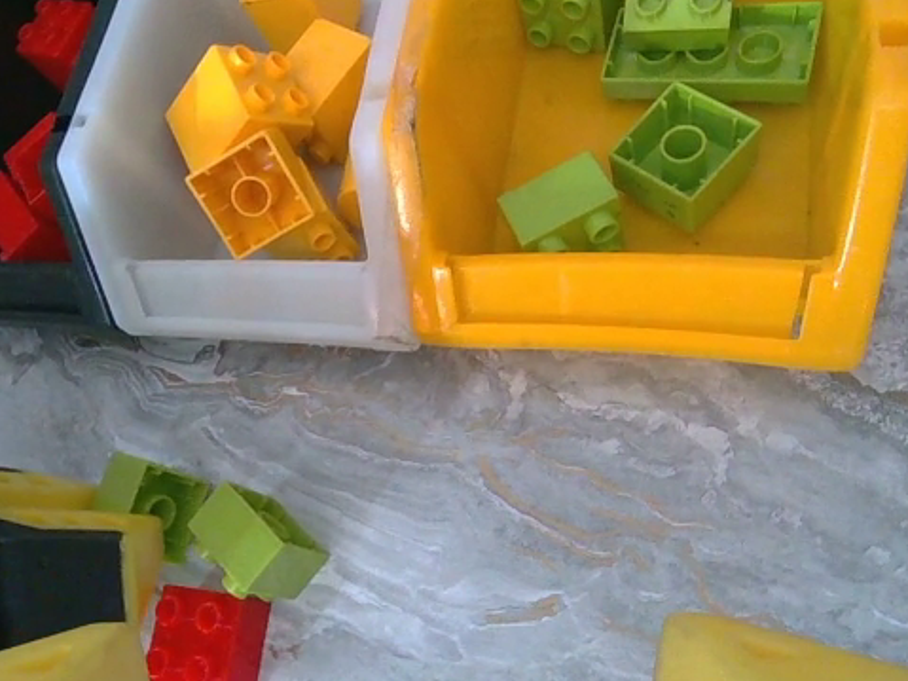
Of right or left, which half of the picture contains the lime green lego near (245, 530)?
Left.
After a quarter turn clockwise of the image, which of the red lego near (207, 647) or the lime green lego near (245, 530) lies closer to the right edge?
The lime green lego.
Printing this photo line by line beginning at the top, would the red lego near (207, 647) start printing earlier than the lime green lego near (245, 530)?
No.
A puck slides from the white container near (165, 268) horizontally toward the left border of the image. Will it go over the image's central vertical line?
No.
